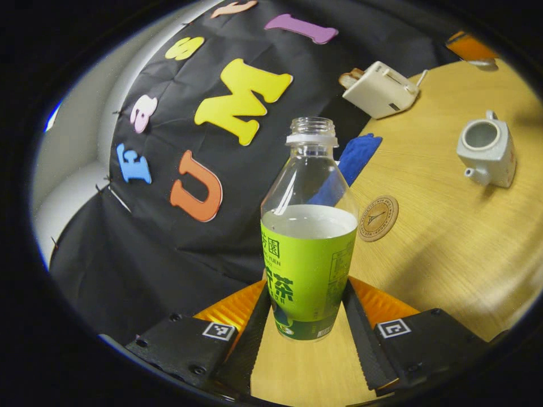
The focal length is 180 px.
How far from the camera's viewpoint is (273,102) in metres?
0.516

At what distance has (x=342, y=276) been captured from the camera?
96 mm

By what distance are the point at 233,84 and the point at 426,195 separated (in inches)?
27.14

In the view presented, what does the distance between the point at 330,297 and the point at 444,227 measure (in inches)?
7.30

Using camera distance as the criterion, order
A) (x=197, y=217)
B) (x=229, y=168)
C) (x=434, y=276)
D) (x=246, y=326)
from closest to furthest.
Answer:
(x=246, y=326)
(x=434, y=276)
(x=229, y=168)
(x=197, y=217)

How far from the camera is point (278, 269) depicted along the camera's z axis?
0.096 metres

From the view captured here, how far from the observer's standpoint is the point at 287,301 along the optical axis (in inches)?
3.88

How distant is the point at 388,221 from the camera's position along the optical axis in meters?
0.257

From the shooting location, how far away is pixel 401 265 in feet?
0.597

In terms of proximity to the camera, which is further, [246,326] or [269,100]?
[269,100]

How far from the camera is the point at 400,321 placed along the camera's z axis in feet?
0.169

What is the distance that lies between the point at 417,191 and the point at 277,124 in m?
0.485

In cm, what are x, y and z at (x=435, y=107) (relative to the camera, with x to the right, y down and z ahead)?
(37.2, -27.4, 22.3)

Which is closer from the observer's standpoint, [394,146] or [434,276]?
[434,276]

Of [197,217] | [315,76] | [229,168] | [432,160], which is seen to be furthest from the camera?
[197,217]

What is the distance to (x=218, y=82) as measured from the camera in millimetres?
512

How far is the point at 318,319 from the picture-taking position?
98mm

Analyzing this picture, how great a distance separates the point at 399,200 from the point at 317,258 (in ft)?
0.859

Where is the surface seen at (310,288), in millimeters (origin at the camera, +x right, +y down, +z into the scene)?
(21, 55, 90)

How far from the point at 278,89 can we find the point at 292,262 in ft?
2.035

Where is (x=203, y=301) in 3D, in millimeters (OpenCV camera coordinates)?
(-340, 500, 672)

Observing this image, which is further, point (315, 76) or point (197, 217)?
point (197, 217)

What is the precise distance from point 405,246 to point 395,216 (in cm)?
7.0
